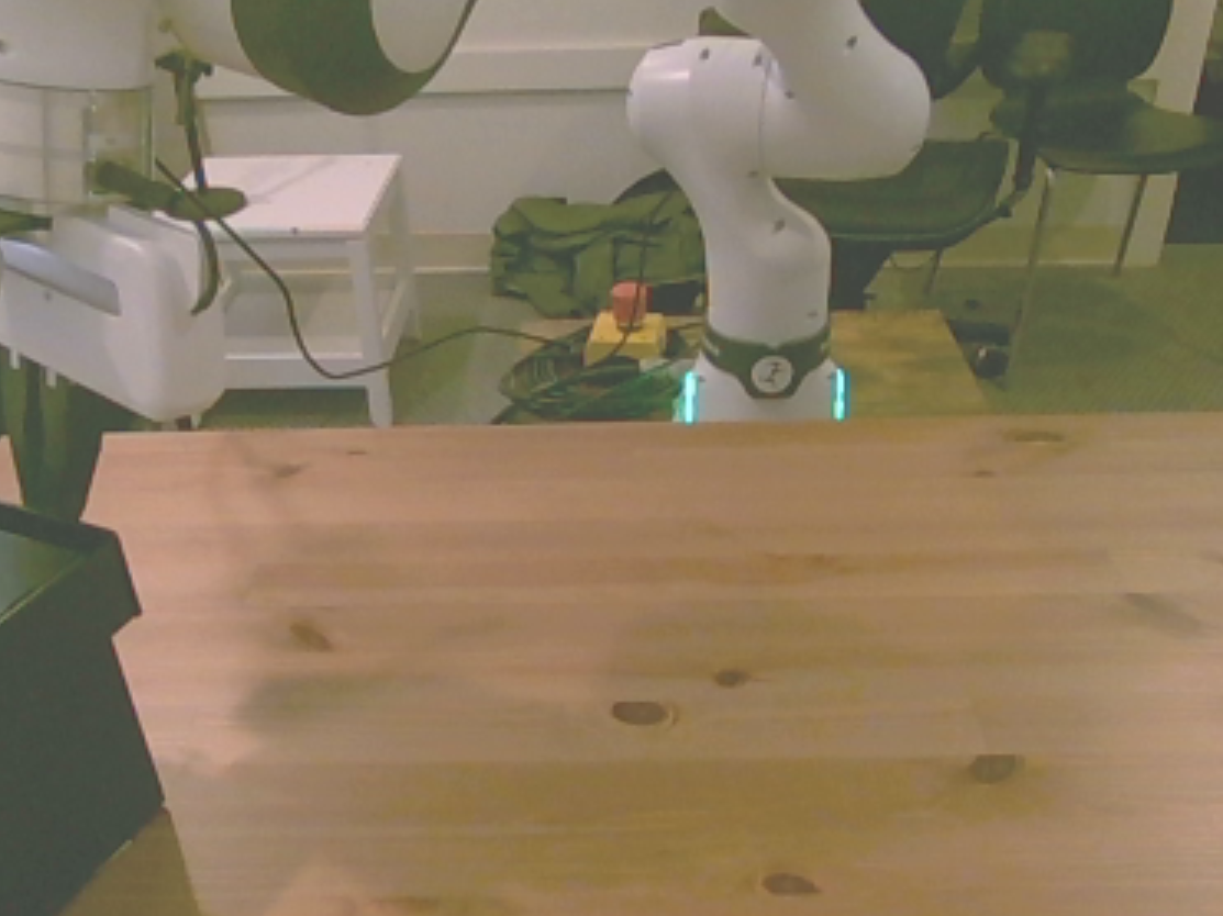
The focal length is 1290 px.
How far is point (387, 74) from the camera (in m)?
0.529
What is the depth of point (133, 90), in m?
0.528
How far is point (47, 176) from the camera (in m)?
0.518
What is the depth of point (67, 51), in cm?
50.2
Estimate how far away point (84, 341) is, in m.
0.545
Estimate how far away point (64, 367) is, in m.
0.559
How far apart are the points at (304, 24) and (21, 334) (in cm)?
18.8
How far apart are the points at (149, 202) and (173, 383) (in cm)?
7.3
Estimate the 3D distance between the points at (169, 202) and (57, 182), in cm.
5.0
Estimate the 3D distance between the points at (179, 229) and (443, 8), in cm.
14.1
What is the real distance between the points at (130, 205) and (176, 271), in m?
0.038
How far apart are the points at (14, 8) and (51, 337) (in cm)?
13.4
